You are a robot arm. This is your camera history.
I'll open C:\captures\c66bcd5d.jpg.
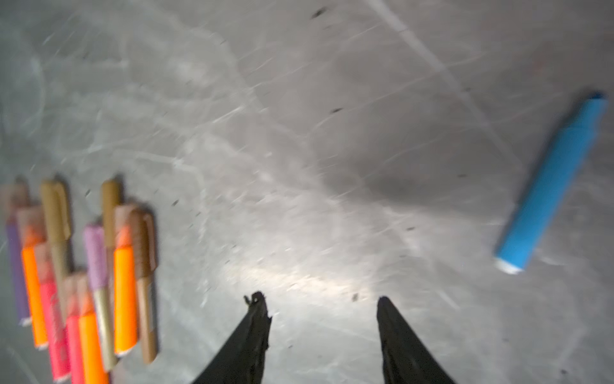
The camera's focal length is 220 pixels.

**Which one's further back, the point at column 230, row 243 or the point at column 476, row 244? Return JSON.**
{"answer": "point at column 230, row 243"}

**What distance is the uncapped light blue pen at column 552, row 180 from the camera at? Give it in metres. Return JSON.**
{"answer_m": 0.142}

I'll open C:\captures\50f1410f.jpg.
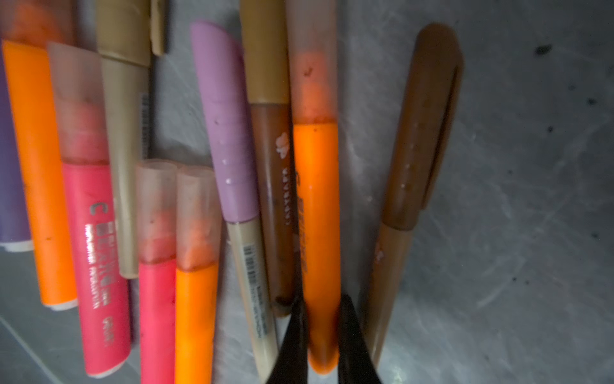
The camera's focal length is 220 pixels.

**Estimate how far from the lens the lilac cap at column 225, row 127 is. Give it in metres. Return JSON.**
{"answer_m": 0.070}

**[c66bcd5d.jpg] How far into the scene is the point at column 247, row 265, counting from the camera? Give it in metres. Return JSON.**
{"answer_m": 0.190}

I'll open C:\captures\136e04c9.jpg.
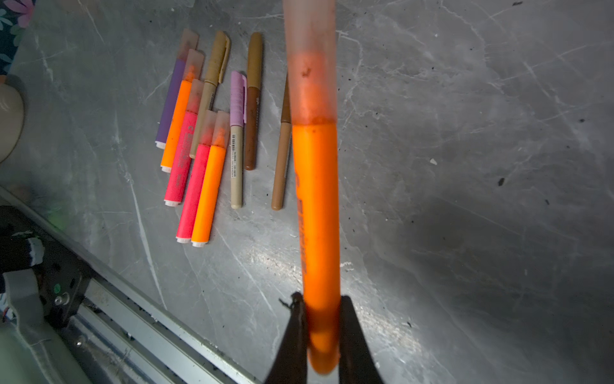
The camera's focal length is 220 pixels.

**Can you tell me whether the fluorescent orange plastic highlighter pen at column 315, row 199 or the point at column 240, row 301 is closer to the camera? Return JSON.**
{"answer": "fluorescent orange plastic highlighter pen at column 315, row 199"}

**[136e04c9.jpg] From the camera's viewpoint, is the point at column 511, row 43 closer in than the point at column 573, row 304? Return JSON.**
{"answer": false}

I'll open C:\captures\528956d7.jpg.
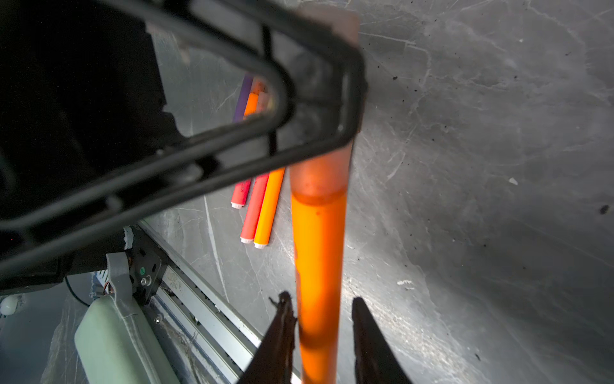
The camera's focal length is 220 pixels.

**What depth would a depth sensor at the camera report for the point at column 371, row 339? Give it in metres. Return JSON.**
{"answer_m": 0.068}

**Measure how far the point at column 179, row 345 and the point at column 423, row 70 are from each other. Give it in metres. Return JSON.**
{"answer_m": 0.398}

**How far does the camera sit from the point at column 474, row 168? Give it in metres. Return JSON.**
{"answer_m": 0.177}

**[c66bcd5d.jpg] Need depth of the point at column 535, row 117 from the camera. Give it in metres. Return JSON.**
{"answer_m": 0.151}

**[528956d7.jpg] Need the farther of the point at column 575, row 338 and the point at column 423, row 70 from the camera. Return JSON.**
{"answer": "point at column 423, row 70"}

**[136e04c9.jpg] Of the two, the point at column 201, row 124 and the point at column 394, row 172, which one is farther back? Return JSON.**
{"answer": "point at column 201, row 124"}

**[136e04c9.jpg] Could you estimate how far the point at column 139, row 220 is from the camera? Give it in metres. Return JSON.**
{"answer_m": 0.253}

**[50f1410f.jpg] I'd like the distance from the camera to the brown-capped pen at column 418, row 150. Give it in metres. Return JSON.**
{"answer_m": 0.068}

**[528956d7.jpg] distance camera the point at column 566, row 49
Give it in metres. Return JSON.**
{"answer_m": 0.164}

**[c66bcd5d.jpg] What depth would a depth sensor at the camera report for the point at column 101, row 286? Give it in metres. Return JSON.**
{"answer_m": 0.204}

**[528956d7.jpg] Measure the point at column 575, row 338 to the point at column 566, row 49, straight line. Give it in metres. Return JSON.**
{"answer_m": 0.195}

